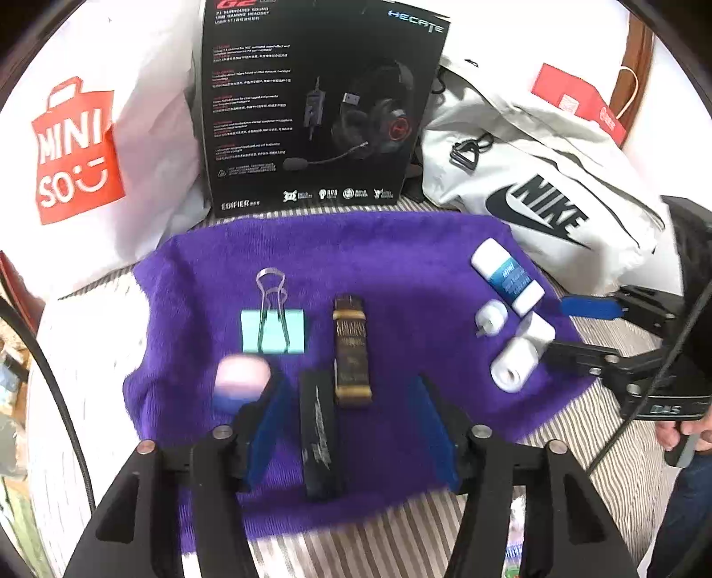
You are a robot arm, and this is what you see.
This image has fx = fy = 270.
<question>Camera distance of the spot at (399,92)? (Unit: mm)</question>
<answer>Close to 191mm.</answer>
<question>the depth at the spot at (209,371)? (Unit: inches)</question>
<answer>I'd estimate 6.2in.</answer>
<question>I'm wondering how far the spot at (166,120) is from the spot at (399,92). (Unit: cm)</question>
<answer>About 19.9cm, straight-line.</answer>
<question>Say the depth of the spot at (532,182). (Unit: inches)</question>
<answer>The spot at (532,182) sits about 8.8in away.</answer>
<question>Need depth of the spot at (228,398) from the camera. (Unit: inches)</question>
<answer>I'd say 5.3in.</answer>
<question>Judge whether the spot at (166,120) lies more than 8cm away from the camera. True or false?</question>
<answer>True</answer>
